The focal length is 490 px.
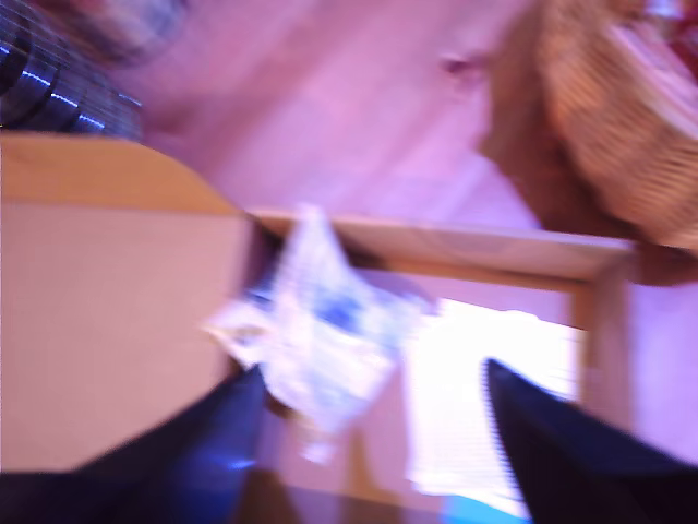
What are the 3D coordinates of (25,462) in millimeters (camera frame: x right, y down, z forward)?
(-182, 107, 272)

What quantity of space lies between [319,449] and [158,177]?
0.182m

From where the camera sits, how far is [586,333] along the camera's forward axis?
11.70 inches

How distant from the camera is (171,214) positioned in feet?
0.988

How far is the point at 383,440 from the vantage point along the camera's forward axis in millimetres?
296

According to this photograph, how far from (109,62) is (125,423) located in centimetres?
27.6

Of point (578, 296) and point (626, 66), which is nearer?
point (626, 66)

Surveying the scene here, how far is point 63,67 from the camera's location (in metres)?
0.294

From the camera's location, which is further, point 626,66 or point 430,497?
point 430,497

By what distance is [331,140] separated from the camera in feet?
1.160

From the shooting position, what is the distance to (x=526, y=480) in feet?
0.345

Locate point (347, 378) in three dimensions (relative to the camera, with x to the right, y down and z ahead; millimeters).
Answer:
(-5, 59, 264)

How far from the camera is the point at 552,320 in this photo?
30.1cm

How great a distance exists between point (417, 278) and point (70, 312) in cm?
20.9

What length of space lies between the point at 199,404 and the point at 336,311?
162 mm

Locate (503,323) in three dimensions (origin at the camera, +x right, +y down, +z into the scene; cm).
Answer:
(9.0, 3.4, 30.5)

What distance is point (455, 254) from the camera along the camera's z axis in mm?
295

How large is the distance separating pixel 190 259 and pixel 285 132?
12.5 cm

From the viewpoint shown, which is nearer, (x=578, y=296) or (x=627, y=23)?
(x=627, y=23)

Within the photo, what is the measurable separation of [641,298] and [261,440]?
9.70 inches

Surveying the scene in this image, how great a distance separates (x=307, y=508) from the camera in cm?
29.1
